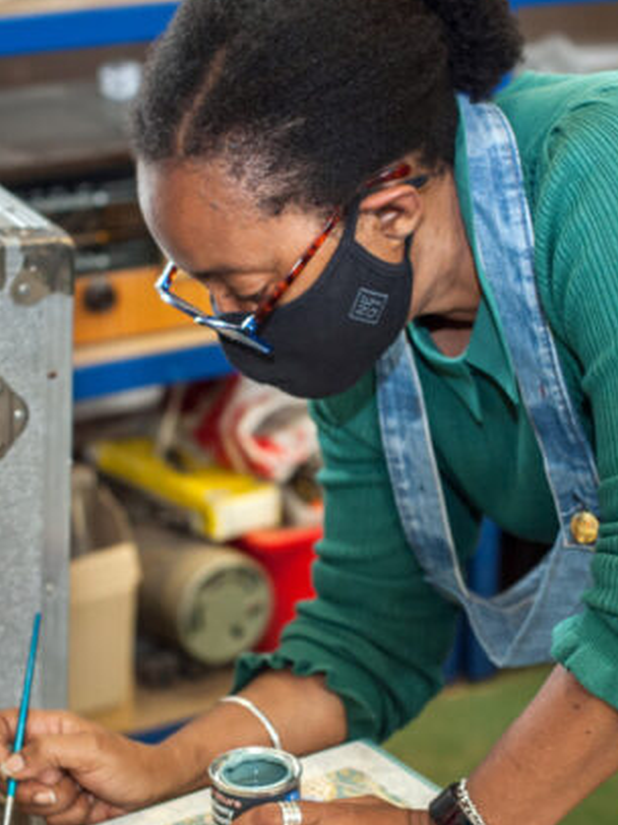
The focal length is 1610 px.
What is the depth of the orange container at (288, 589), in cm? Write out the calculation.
Edges: (274, 528), (274, 649)
Physical size ≈ 19.8 cm
Apparent size = 649 − 528 = 121 px
Depth = focal length × physical size / apparent size = 1610 × 19.8 / 121 = 263.5 cm
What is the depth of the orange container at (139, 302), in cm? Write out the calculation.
Edges: (73, 342), (193, 323)
Physical size ≈ 17.5 cm
Apparent size = √((193 − 73)² + (342 − 323)²) = 121 px
Depth = focal length × physical size / apparent size = 1610 × 17.5 / 121 = 232.9 cm
